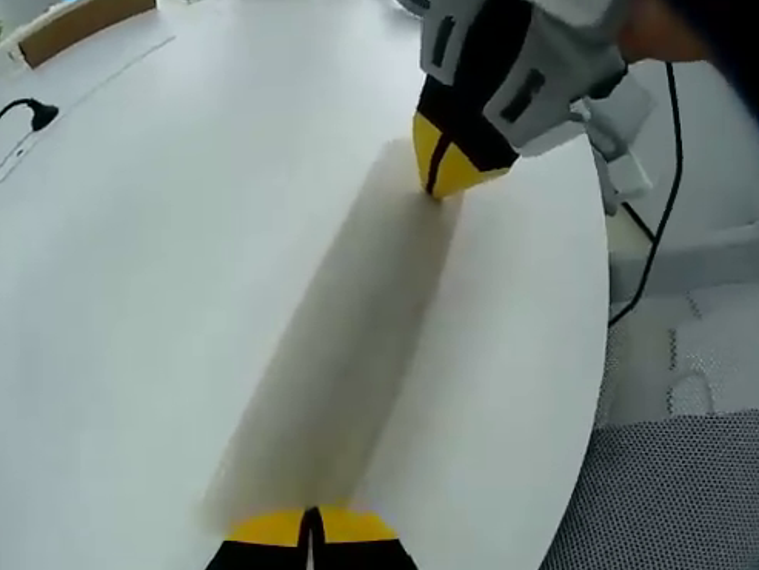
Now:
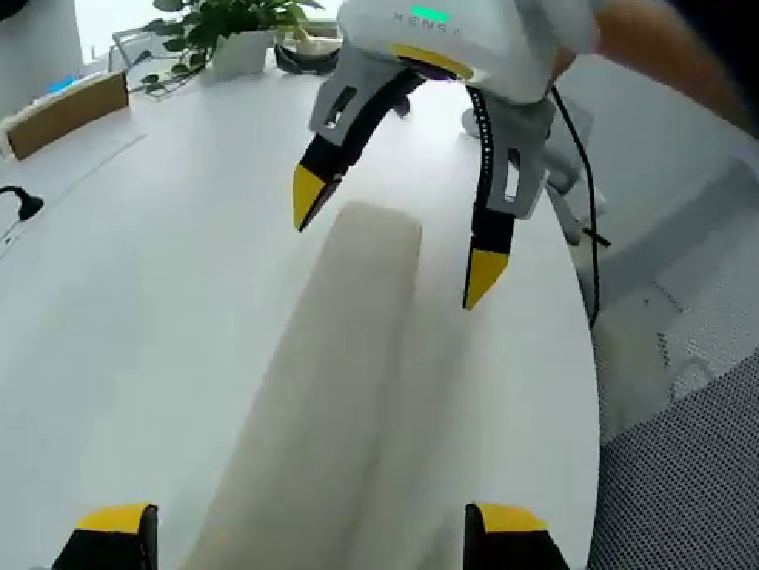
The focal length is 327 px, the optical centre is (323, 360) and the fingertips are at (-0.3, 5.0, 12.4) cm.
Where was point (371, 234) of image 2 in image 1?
[410, 180]
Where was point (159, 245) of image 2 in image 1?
[184, 158]
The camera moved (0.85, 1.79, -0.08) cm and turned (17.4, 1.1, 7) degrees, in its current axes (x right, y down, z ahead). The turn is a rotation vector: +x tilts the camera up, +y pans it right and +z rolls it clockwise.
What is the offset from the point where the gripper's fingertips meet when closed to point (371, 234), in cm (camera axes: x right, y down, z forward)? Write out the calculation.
Match in image 1: (410, 180)
Lens distortion: too large to triangulate
Depth ≈ 21.5 cm
Right of the camera ≈ 3.4 cm
Down from the camera ≈ -8.8 cm
Offset = (right, down, depth) - fingertips = (3.4, -8.8, 21.5) - (-0.3, 5.0, 12.4) = (3.7, -13.8, 9.1) cm
Would closing now pinch that exact spot? no
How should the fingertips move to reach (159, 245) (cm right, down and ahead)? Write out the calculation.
Match in image 1: (184, 158)
Lens distortion: too large to triangulate
Depth ≈ 21.3 cm
Right of the camera ≈ -12.3 cm
Down from the camera ≈ -8.6 cm
Offset = (right, down, depth) - fingertips = (-12.3, -8.6, 21.3) - (-0.3, 5.0, 12.4) = (-12.0, -13.6, 8.9) cm
Would closing now pinch that exact spot? no
